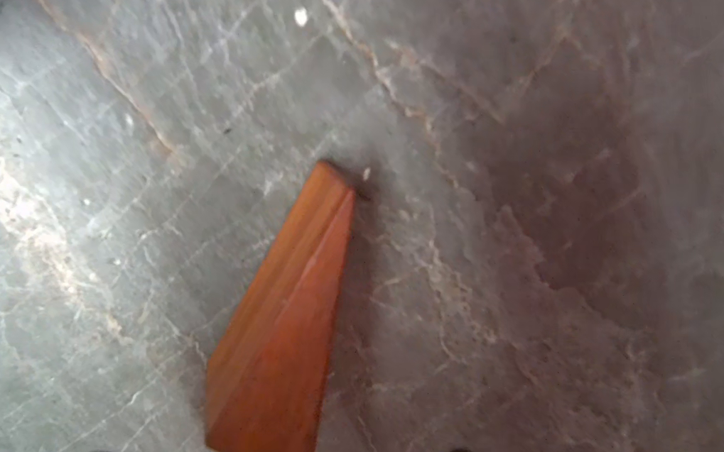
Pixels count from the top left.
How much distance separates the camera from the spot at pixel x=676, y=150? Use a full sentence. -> The image puts the spot at pixel x=676, y=150 at a depth of 0.147 m.
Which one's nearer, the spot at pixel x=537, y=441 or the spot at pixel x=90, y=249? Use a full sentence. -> Out of the spot at pixel x=537, y=441 and the spot at pixel x=90, y=249, closest to the camera is the spot at pixel x=90, y=249.
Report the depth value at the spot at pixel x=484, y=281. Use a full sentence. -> Seen from the camera, the spot at pixel x=484, y=281 lies at a depth of 0.141 m.
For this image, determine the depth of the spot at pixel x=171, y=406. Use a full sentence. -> The spot at pixel x=171, y=406 sits 0.124 m from the camera.
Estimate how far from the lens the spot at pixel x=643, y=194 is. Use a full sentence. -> Looking through the camera, the spot at pixel x=643, y=194 is about 0.148 m away.
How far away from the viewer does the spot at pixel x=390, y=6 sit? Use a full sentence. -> Looking through the camera, the spot at pixel x=390, y=6 is about 0.113 m away.
